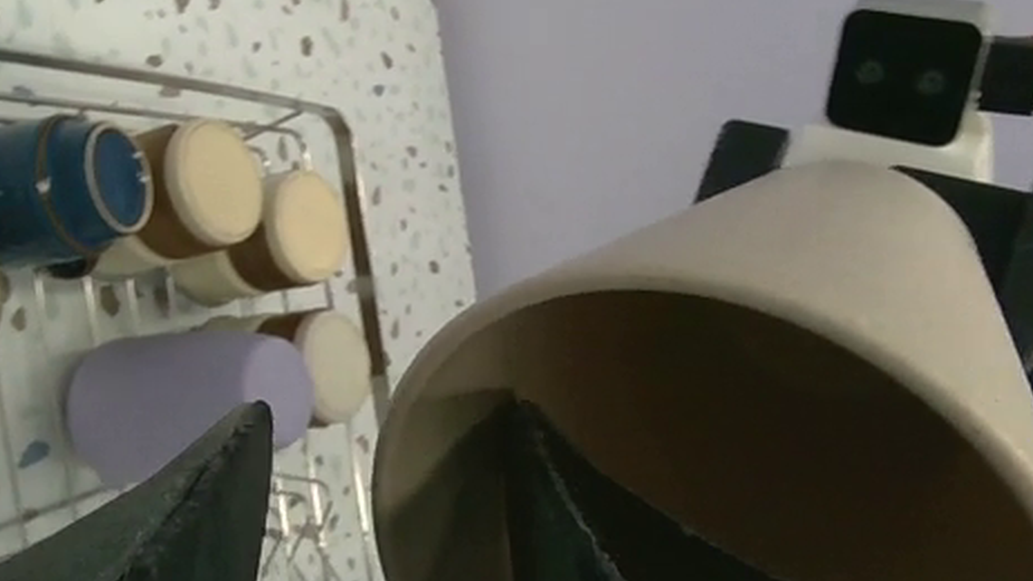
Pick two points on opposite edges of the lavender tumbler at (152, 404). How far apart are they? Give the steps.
Physical span: about 12.5 cm
Opposite edges: (67, 426), (306, 367)
Apparent span = sqrt((306 - 67)^2 + (426 - 367)^2) = 246 px
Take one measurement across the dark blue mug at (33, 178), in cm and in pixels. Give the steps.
Physical span: about 6.2 cm
Opposite edges: (22, 121), (50, 264)
Apparent span = sqrt((50 - 22)^2 + (264 - 121)^2) = 146 px
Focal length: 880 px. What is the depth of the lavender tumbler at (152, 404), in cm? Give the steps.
Distance = focal length * physical span / apparent span = 880 * 12.5 / 246 = 44.7 cm
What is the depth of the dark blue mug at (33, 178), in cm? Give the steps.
Distance = focal length * physical span / apparent span = 880 * 6.2 / 146 = 37.4 cm
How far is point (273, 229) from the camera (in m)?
0.47
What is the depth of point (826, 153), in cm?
26.5
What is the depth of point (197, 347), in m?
0.42
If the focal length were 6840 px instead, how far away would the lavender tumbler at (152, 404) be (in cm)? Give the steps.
Distance = focal length * physical span / apparent span = 6840 * 12.5 / 246 = 347.6 cm
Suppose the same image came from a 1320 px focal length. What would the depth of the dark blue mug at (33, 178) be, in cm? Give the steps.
Distance = focal length * physical span / apparent span = 1320 * 6.2 / 146 = 56.1 cm
